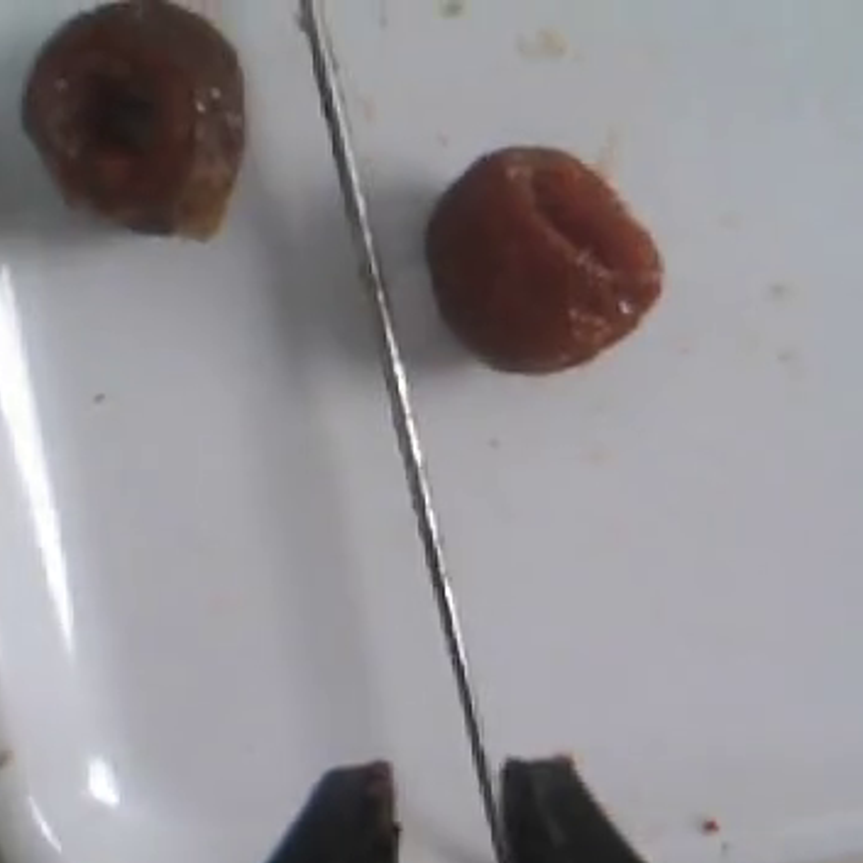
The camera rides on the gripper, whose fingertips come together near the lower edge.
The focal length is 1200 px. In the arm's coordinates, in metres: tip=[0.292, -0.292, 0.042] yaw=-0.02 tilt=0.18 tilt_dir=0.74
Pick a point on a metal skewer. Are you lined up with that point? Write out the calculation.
Metal skewer: at (326, 72)
Where the gripper would land: (389, 669)
Gap right in the image: about -0.008 m
Gap up in the image: about 0.081 m
Image right, in the arm's axes = (cos(yaw), sin(yaw)) = (cos(-0.02), sin(-0.02)) = (1.000, -0.020)
Image up, in the arm's axes = (-sin(yaw), cos(yaw)) = (0.020, 1.000)
Move = gap right * image right + gap up * image up = -0.008 * (1.000, -0.020) + 0.081 * (0.020, 1.000) = (-0.006, 0.081) m
Target = tip + move = (0.292, -0.292) + (-0.006, 0.081) = (0.286, -0.211) m
Distance to move = sqrt((-0.006)^2 + 0.081^2) = 0.081 m
Lined up (within 0.02 m)? 0.081 >= 0.02, so no
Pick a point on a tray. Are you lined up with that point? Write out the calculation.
Tray: at (842, 568)
Where the gripper would land: (389, 669)
Gap right in the image: about 0.067 m
Gap up in the image: about 0.013 m
Image right, in the arm's axes = (cos(yaw), sin(yaw)) = (cos(-0.02), sin(-0.02)) = (1.000, -0.020)
Image up, in the arm's axes = (-sin(yaw), cos(yaw)) = (0.020, 1.000)
Move = gap right * image right + gap up * image up = 0.067 * (1.000, -0.020) + 0.013 * (0.020, 1.000) = (0.067, 0.012) m
Target = tip + move = (0.292, -0.292) + (0.067, 0.012) = (0.359, -0.280) m
Distance to move = sqrt(0.067^2 + 0.012^2) = 0.068 m
Lined up (within 0.02 m)? 0.068 >= 0.02, so no
